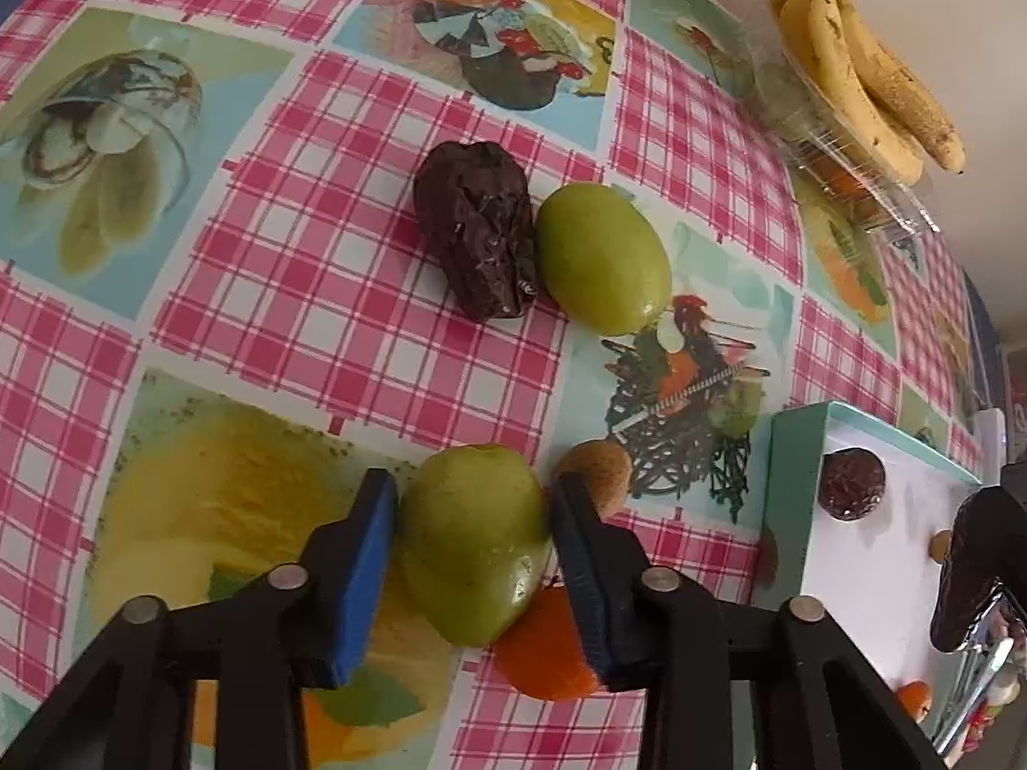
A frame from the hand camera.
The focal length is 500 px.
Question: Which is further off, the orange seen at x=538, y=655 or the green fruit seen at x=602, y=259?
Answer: The green fruit.

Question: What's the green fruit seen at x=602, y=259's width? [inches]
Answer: About 1.9 inches.

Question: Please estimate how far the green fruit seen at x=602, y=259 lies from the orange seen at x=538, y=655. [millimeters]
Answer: About 107 millimeters.

